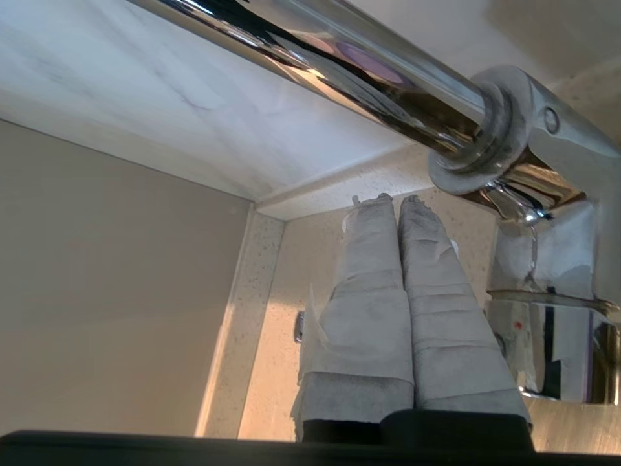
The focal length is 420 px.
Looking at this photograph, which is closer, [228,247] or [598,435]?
[598,435]

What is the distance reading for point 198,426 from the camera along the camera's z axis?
48.1 centimetres

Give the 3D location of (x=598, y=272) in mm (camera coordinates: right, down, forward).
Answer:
(94, 13, 126)

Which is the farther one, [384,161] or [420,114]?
[384,161]

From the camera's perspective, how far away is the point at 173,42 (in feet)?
0.73

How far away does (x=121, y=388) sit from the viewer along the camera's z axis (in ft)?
1.49

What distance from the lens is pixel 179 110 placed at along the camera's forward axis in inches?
12.12

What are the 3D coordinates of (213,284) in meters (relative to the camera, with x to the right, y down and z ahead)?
(-0.111, 0.060, 0.500)

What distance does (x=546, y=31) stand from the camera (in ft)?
0.50

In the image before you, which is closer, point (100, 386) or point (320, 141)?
point (320, 141)

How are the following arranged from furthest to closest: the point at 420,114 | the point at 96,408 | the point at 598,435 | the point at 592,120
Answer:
the point at 96,408, the point at 598,435, the point at 592,120, the point at 420,114

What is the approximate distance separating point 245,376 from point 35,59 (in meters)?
0.36

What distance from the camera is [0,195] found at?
413 mm

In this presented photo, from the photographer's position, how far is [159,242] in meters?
0.47

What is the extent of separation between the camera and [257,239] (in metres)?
0.51

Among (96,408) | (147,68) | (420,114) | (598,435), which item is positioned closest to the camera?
(420,114)

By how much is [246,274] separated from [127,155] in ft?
0.59

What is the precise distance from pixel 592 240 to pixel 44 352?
47.0 cm

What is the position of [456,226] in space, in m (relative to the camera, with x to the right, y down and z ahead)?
(0.096, -0.005, 0.267)

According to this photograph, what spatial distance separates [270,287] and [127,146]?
0.687 ft

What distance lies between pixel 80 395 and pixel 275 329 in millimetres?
199

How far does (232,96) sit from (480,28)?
0.16 metres

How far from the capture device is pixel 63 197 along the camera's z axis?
436 mm
